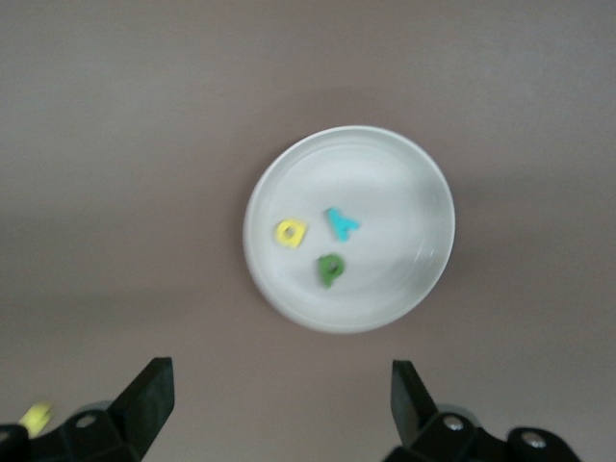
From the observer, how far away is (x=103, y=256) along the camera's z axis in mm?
365

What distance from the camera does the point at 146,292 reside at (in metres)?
0.377

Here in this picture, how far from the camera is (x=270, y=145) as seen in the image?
0.349 m

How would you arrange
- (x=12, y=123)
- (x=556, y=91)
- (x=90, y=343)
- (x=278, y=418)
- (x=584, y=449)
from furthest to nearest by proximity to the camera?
(x=584, y=449) → (x=278, y=418) → (x=90, y=343) → (x=556, y=91) → (x=12, y=123)

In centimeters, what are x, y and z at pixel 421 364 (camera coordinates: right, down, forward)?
(12.5, 14.9, 41.9)

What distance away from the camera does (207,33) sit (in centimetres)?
32.2

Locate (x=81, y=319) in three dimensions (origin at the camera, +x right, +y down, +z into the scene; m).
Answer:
(-0.236, 0.089, 0.380)

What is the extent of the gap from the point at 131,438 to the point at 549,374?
474 millimetres

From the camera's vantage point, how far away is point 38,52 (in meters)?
0.317

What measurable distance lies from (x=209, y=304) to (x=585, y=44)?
0.442 metres

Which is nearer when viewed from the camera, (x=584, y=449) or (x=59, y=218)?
(x=59, y=218)

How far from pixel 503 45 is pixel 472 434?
14.10 inches

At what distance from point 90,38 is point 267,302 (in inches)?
11.38

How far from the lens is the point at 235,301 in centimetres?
38.6

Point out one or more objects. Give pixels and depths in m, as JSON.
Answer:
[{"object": "beige plate", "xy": [404, 183], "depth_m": 0.356}]

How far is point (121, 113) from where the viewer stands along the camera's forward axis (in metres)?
0.333

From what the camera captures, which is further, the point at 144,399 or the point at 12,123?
the point at 12,123

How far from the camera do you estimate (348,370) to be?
0.415 metres
